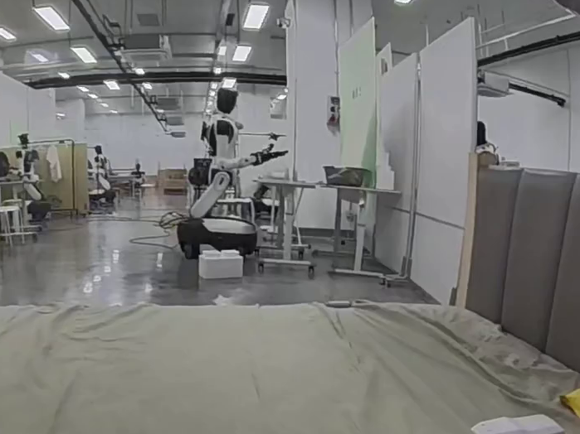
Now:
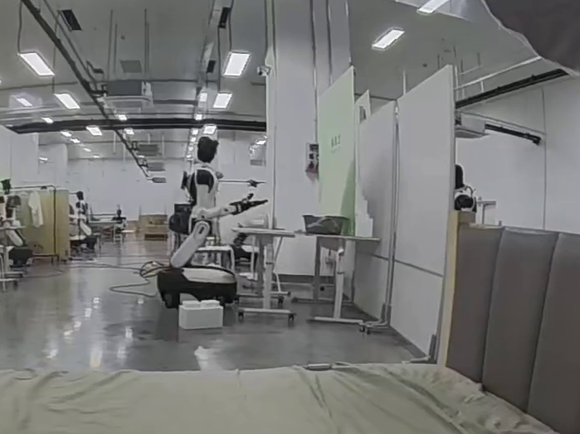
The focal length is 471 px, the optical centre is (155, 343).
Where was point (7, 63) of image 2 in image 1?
[21, 19]
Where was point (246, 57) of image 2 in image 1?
[265, 9]
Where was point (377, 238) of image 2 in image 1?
[399, 191]
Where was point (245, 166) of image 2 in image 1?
[265, 120]
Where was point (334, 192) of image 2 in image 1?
[356, 144]
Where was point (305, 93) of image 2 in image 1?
[326, 45]
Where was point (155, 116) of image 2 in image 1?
[174, 70]
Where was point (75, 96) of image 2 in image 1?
[92, 50]
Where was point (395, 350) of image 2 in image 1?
[415, 303]
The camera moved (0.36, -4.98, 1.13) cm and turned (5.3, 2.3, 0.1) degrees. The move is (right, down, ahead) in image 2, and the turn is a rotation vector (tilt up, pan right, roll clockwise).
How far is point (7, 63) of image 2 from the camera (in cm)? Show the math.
In image 1: (21, 19)
Lens distortion: too large to triangulate
Depth by eye ≈ 649.6 cm
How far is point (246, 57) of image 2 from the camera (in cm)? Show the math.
In image 1: (265, 9)
Lens distortion: too large to triangulate
Depth by eye ≈ 604.8 cm
